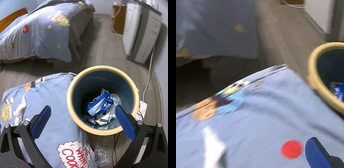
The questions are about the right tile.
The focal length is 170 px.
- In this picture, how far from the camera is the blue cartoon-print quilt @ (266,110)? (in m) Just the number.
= 0.339
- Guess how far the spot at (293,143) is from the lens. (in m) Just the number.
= 0.289
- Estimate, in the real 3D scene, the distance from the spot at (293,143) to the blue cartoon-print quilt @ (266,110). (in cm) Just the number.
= 8.9
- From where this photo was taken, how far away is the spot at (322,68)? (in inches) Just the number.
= 18.3
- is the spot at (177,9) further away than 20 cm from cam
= Yes
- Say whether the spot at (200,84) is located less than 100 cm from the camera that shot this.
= Yes
